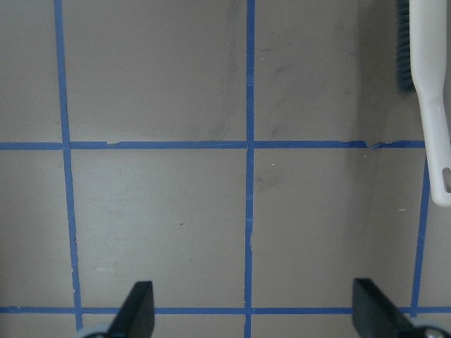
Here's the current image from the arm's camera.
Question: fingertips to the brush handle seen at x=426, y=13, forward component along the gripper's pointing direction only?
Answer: around 212 mm

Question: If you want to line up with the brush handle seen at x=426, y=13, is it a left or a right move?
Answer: right

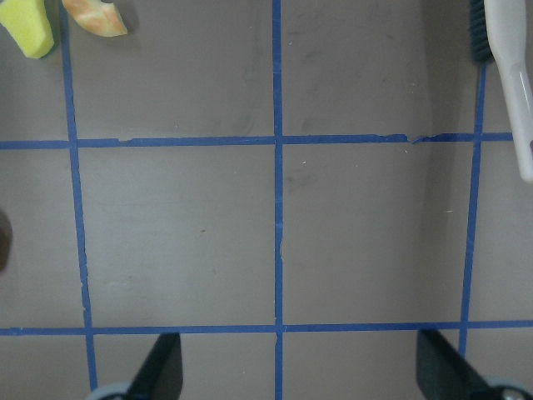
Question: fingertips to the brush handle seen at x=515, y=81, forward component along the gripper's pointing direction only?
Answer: around 243 mm

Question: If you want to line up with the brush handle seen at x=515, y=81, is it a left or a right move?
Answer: right

